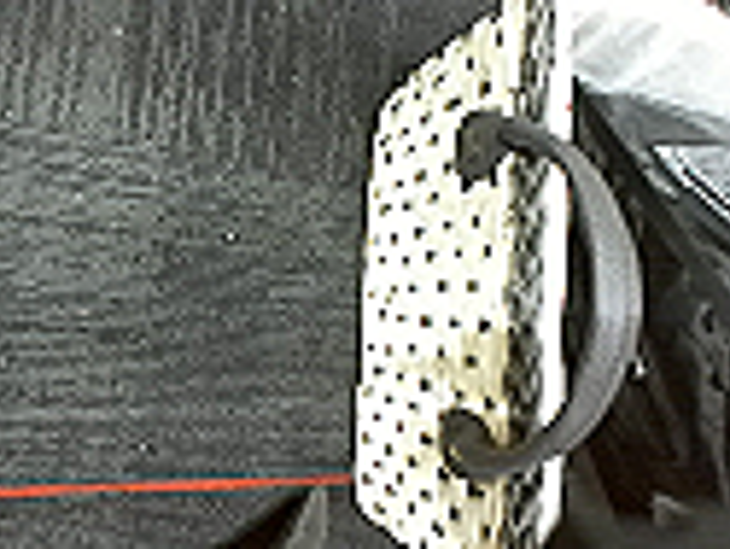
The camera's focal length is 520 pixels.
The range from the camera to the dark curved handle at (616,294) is 0.145 metres.
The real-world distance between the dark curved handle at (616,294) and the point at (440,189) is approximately 0.135 metres.
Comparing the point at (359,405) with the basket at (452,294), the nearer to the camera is the basket at (452,294).
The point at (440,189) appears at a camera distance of 0.266 metres.
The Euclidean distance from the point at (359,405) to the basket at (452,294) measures 0.126 metres.
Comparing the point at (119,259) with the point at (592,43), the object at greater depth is the point at (119,259).
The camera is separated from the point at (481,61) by 0.241 metres.
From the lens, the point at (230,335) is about 0.321 metres away.
